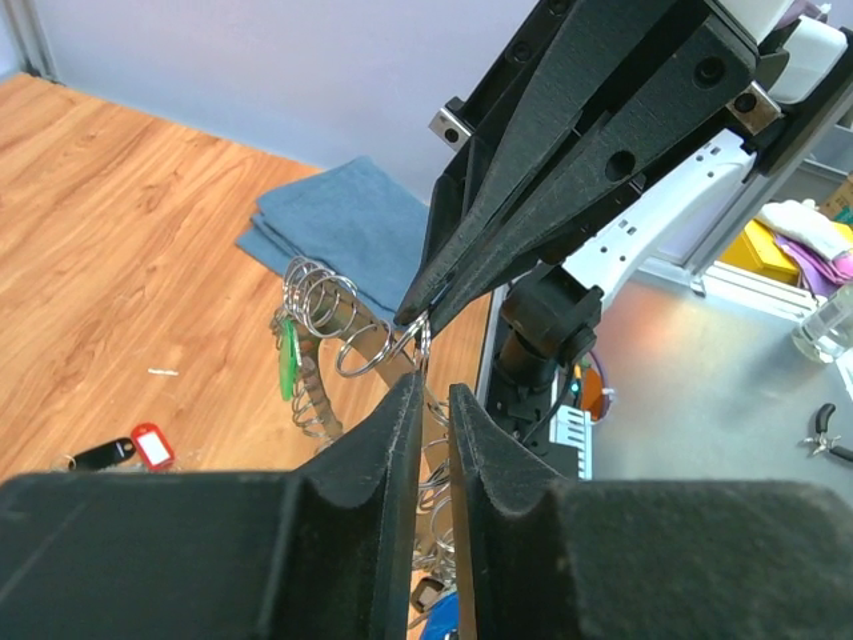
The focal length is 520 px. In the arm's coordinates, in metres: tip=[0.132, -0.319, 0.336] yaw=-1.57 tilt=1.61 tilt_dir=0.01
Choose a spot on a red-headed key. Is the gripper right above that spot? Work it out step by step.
Red-headed key: pixel (155, 452)
Where the gripper would land: (343, 636)
Offset right in the picture ~ -0.175 m
Offset up in the picture ~ 0.120 m
Picture right, in the arm's axes = (cos(yaw), sin(yaw)) = (cos(-1.57), sin(-1.57)) = (0.001, -1.000)
Picture up, in the arm's axes = (-sin(yaw), cos(yaw)) = (1.000, 0.001)
Move = offset right * picture right + offset up * picture up = -0.175 * (0.001, -1.000) + 0.120 * (1.000, 0.001) = (0.120, 0.175) m
Target = tip + move = (0.132, -0.319) + (0.120, 0.175) = (0.252, -0.144) m
Length of the move = sqrt(0.120**2 + 0.175**2) = 0.212 m
Lined up (within 0.02 m)? 0.212 >= 0.02, so no
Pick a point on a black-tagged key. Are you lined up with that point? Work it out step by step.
Black-tagged key: pixel (120, 450)
Where the gripper would land: (343, 636)
Offset right in the picture ~ -0.201 m
Offset up in the picture ~ 0.118 m
Picture right, in the arm's axes = (cos(yaw), sin(yaw)) = (cos(-1.57), sin(-1.57)) = (0.001, -1.000)
Picture up, in the arm's axes = (-sin(yaw), cos(yaw)) = (1.000, 0.001)
Move = offset right * picture right + offset up * picture up = -0.201 * (0.001, -1.000) + 0.118 * (1.000, 0.001) = (0.118, 0.201) m
Target = tip + move = (0.132, -0.319) + (0.118, 0.201) = (0.250, -0.118) m
Length of the move = sqrt(0.118**2 + 0.201**2) = 0.233 m
Lined up (within 0.02 m)? 0.233 >= 0.02, so no
